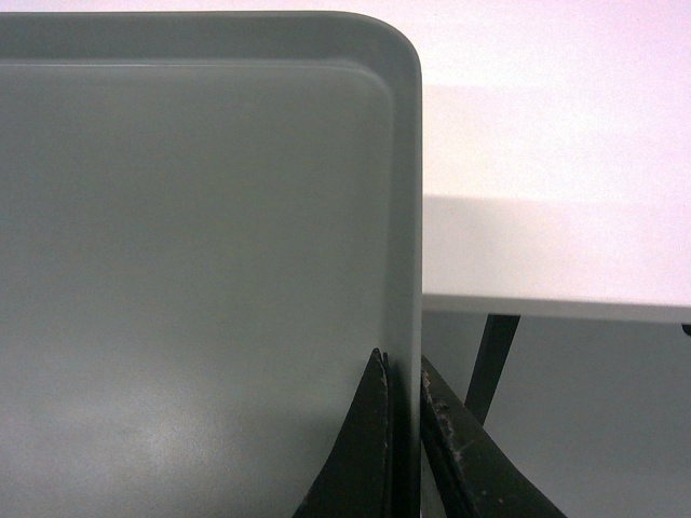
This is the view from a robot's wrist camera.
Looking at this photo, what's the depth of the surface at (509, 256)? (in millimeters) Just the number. 237
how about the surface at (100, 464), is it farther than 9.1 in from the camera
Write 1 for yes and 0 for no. 0
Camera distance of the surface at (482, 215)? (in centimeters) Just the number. 25.2
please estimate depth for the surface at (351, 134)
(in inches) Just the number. 5.8
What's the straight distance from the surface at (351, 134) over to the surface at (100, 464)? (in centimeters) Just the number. 11.8
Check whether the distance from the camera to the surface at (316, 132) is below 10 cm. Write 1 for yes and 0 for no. 0
